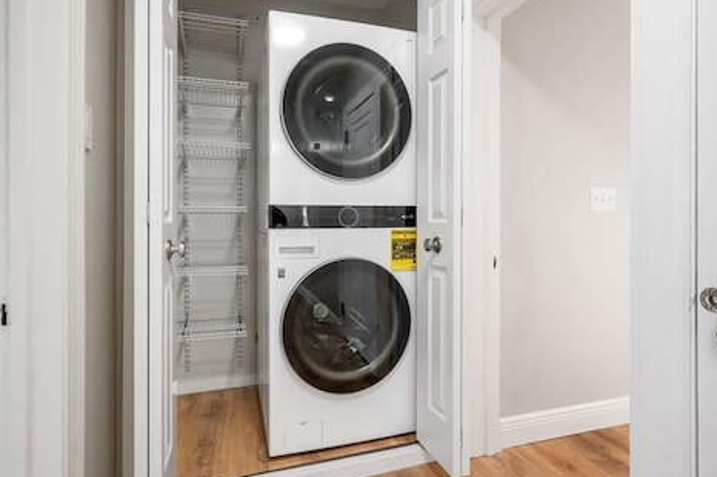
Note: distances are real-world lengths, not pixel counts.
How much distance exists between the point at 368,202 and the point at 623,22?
1669mm

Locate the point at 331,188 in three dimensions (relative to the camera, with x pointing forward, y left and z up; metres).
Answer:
(1.80, 0.11, 0.21)

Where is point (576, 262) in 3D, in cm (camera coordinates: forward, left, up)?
(215, -108, -12)

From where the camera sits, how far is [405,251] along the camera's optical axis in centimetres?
192

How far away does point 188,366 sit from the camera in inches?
99.7

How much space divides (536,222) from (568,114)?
56cm

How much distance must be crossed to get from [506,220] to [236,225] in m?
1.57

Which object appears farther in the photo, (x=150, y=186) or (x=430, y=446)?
(x=430, y=446)

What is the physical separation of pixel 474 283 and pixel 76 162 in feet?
4.86

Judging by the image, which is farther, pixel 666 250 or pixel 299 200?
pixel 299 200

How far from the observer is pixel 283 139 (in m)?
1.75

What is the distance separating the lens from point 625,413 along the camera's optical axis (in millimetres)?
2222

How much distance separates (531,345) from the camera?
206 centimetres

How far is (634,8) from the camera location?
100 cm

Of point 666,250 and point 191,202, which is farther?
point 191,202

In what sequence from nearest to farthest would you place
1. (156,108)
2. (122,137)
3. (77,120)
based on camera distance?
1. (77,120)
2. (156,108)
3. (122,137)

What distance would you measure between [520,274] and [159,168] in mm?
1605

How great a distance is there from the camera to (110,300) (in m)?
1.36

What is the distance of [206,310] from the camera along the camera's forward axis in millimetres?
2589

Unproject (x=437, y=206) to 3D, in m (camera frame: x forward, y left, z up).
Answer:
(1.73, -0.32, 0.13)

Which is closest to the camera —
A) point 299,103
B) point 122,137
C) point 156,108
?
point 156,108

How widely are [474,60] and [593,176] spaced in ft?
2.85

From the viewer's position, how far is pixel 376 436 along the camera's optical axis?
6.21 feet
